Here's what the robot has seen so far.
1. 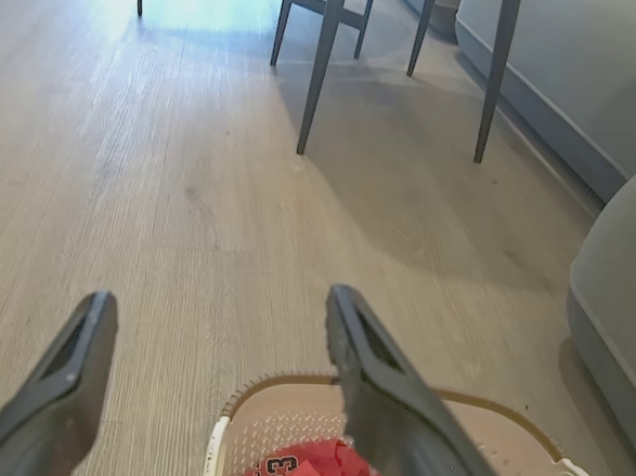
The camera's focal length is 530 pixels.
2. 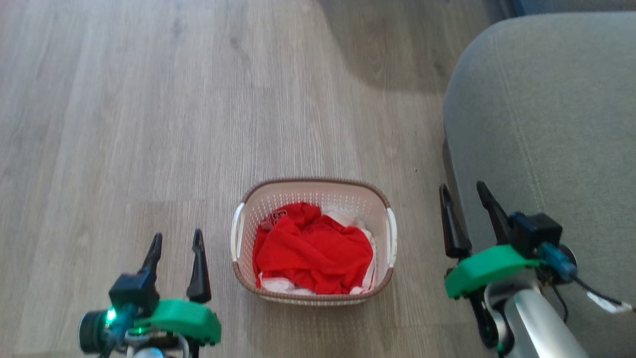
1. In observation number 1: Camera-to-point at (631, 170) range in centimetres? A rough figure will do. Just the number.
100
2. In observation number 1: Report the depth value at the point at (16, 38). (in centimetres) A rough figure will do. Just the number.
134
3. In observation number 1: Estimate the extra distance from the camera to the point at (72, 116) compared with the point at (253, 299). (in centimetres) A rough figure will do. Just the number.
31
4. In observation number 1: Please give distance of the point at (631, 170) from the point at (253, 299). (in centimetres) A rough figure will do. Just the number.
71
